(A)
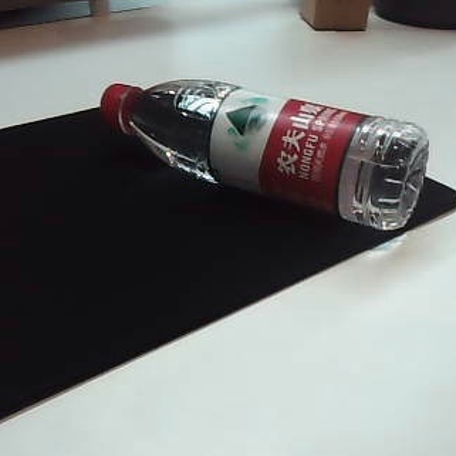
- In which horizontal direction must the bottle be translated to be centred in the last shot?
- Left
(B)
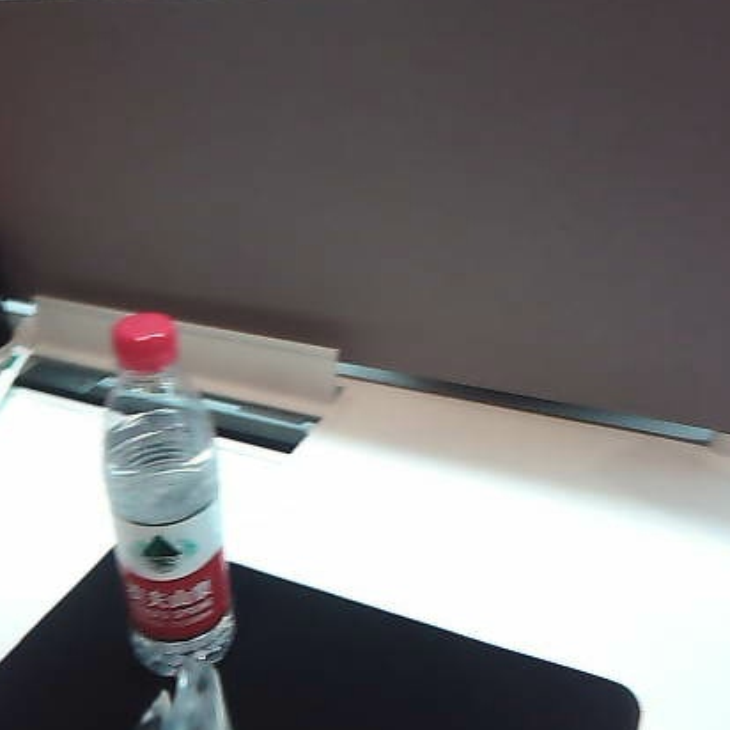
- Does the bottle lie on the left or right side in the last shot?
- Left
